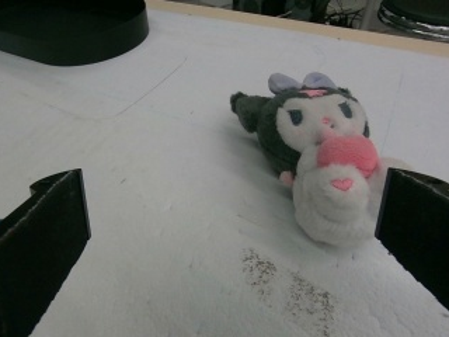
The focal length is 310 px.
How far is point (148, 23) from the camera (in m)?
0.408
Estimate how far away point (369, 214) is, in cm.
13.9
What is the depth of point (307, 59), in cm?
30.9
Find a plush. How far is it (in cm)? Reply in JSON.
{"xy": [320, 159], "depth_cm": 14.7}
